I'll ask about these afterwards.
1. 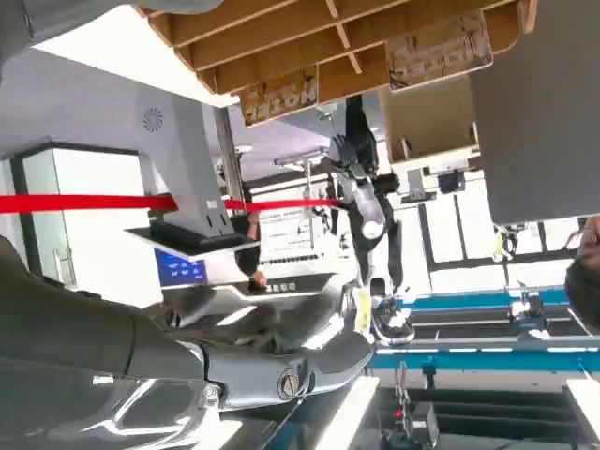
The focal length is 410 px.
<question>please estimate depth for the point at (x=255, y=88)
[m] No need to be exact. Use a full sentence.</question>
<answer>Along the camera's viewing axis, the point at (x=255, y=88) is 0.3 m out.</answer>
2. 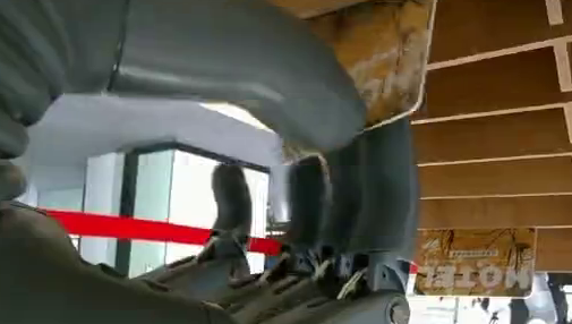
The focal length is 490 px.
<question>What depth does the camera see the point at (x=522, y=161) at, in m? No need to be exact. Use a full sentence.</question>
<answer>The point at (x=522, y=161) sits 0.2 m from the camera.</answer>
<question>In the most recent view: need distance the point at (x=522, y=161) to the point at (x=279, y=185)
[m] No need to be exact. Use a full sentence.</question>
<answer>A string stretched from the point at (x=522, y=161) to the point at (x=279, y=185) would measure 4.2 m.</answer>
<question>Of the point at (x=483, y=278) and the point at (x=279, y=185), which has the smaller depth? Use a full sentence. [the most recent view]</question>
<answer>Of the point at (x=483, y=278) and the point at (x=279, y=185), the lower depth value goes to the point at (x=483, y=278).</answer>
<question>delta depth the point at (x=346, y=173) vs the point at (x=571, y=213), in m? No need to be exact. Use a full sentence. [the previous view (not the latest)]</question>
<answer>From the viewpoint, the point at (x=346, y=173) is farther than the point at (x=571, y=213) by approximately 1.7 m.</answer>
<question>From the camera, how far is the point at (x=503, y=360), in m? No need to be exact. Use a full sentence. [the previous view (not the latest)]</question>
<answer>Looking through the camera, the point at (x=503, y=360) is about 4.2 m away.</answer>
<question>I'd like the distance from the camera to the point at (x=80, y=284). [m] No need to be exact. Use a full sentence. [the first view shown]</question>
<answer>The point at (x=80, y=284) lies at roughly 3.0 m from the camera.</answer>
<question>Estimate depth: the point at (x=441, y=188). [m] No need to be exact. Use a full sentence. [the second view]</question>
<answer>The point at (x=441, y=188) lies at roughly 0.2 m from the camera.</answer>
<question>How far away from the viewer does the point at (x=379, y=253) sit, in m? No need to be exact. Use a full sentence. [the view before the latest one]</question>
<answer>The range from the camera to the point at (x=379, y=253) is 2.0 m.</answer>
